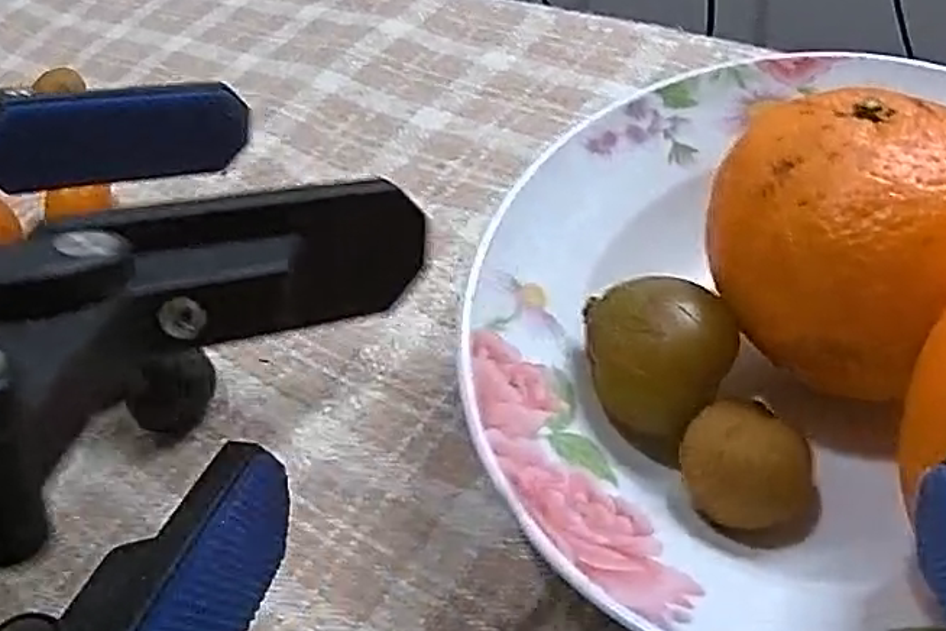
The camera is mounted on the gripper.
What depth would a depth sensor at the camera report for the glazed floral plate? (Unit: centimetres) Round it. Answer in JSON.
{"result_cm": 14}

i wonder if the green-brown fruit at (664, 340) is wider than 5 cm
Answer in JSON.
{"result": false}

